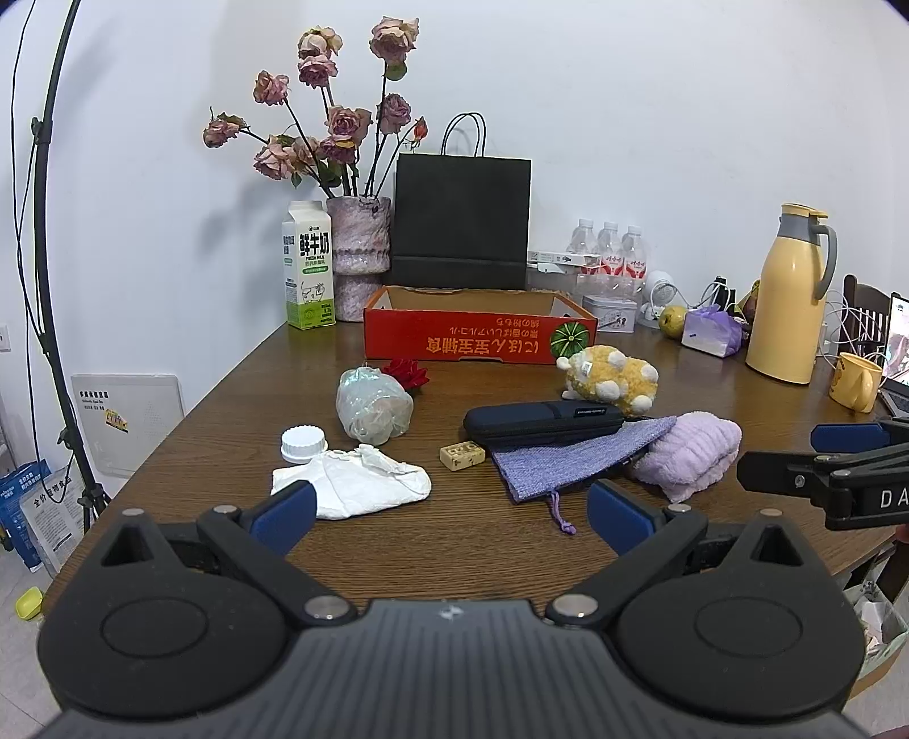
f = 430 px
If this photo were printed across a two-page spread, which page would the milk carton at (307,288) be on, right or left?
Left.
If a printed copy of the photo were rotated by 180 degrees twice, where would the white cap at (301,442) be, left or right?
Left.
To blur out the white cap at (301,442) for privacy, which half of the image can stay sharp, left or right?
Right.
